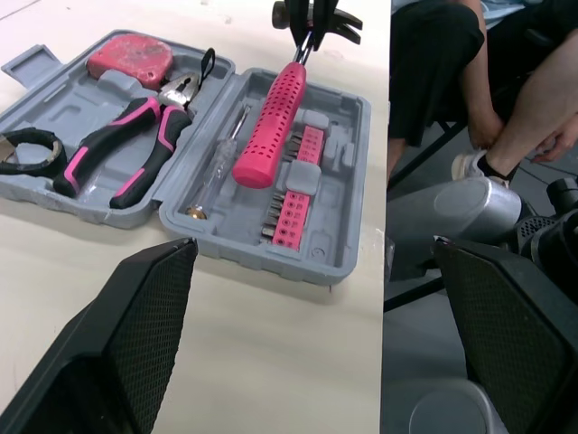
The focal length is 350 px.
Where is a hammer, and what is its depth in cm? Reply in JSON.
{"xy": [272, 118], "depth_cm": 20.8}
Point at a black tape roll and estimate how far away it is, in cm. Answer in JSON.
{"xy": [23, 149], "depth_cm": 22.8}
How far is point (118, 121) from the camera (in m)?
0.249
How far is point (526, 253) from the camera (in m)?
0.284
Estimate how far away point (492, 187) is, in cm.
37.3
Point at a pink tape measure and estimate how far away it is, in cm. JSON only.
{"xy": [136, 56], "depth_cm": 30.4}
